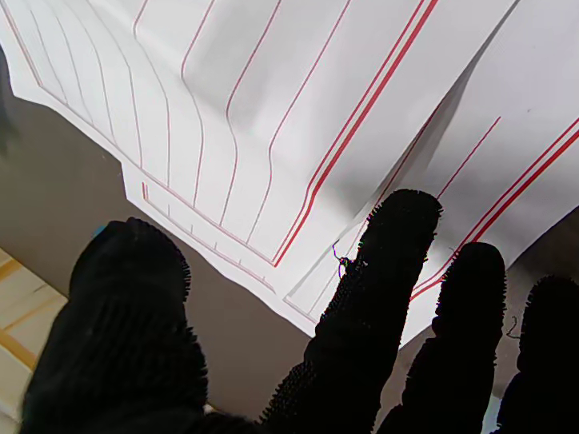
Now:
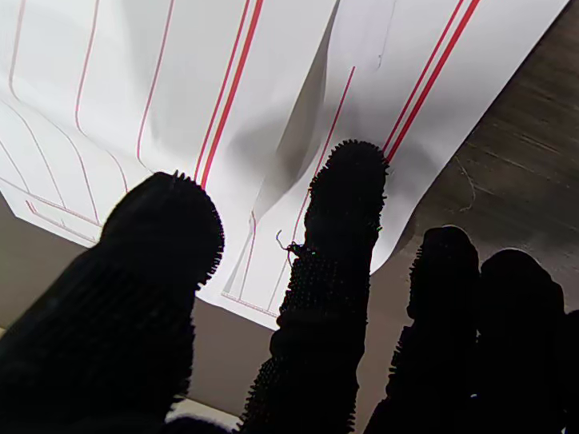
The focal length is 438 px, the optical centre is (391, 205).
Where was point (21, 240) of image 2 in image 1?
[65, 181]
